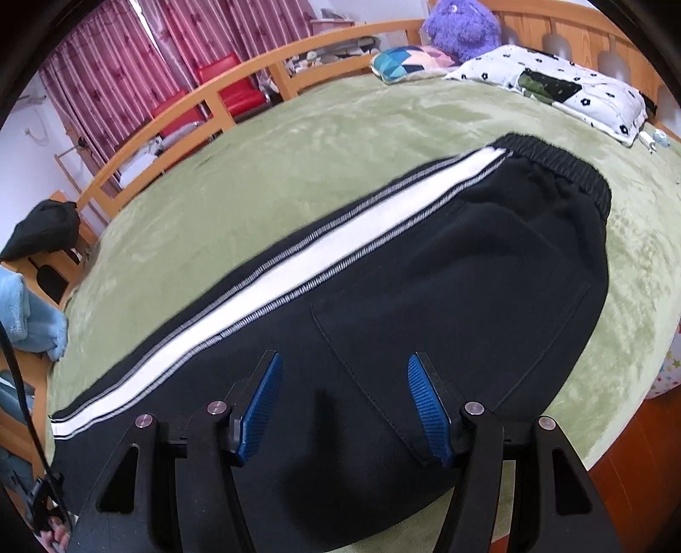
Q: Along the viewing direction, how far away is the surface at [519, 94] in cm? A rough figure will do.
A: 46
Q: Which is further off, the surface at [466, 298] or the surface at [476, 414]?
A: surface at [466, 298]
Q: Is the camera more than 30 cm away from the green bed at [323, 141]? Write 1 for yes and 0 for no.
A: 1
